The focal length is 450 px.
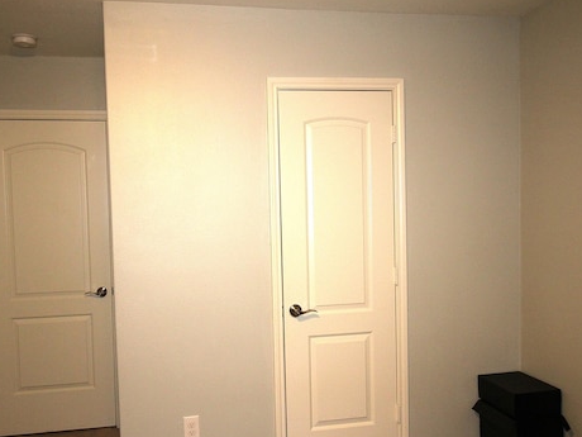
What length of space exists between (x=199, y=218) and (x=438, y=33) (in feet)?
5.40

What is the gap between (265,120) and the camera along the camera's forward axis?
2363 mm

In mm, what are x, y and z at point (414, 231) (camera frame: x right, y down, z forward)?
(675, 71, 2522)

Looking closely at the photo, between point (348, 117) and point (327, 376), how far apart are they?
140 centimetres

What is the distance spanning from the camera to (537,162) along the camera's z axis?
2.53 meters

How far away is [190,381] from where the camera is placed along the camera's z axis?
2.28 m

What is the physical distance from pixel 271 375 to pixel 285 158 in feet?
3.77

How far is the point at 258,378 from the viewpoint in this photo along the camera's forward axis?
2.36 m

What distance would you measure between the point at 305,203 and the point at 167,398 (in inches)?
48.7

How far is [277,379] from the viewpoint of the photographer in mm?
2361

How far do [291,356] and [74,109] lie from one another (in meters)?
2.14

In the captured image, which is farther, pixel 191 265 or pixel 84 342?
pixel 84 342

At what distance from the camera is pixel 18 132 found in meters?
2.90

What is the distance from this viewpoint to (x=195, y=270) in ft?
7.53

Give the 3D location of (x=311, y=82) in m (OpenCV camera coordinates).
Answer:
(0.11, -0.71, 2.39)

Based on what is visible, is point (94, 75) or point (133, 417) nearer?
point (133, 417)

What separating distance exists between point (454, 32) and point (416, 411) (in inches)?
82.9

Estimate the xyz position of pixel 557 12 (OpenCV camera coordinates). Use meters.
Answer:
(1.35, -1.04, 2.40)

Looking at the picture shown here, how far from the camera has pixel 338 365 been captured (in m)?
2.45

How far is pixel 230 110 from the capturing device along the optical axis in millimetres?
2323
